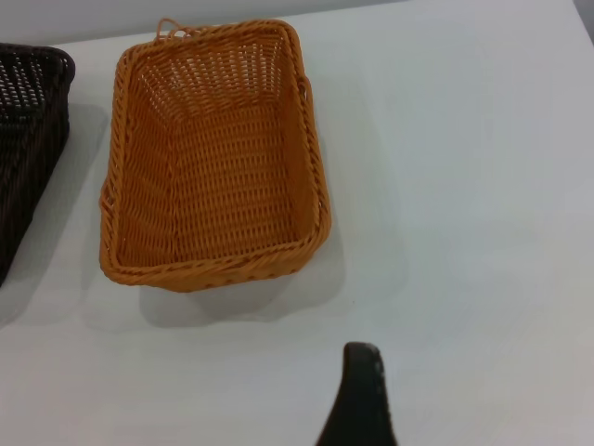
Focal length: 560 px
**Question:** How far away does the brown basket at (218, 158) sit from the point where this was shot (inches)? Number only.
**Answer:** 24.4

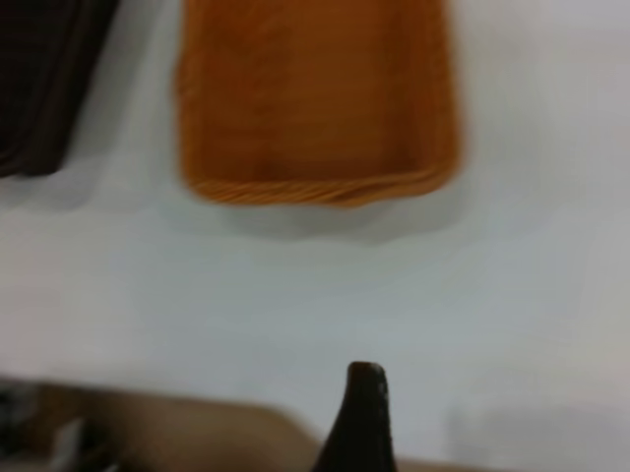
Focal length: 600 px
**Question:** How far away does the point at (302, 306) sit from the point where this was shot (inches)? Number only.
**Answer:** 18.3

